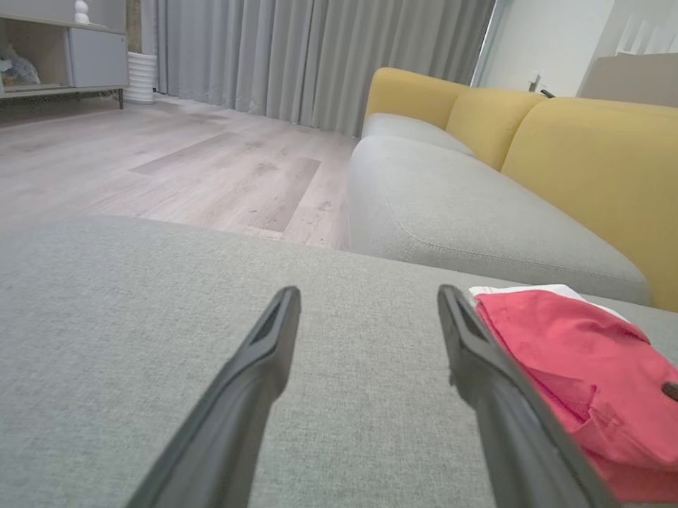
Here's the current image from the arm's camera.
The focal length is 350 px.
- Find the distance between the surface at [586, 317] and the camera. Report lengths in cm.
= 25.1
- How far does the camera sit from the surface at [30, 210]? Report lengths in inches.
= 42.8
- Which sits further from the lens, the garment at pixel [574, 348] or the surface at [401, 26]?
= surface at [401, 26]
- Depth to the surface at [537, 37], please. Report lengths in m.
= 2.081
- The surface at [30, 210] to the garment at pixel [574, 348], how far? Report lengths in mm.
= 1408
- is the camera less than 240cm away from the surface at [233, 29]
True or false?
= False
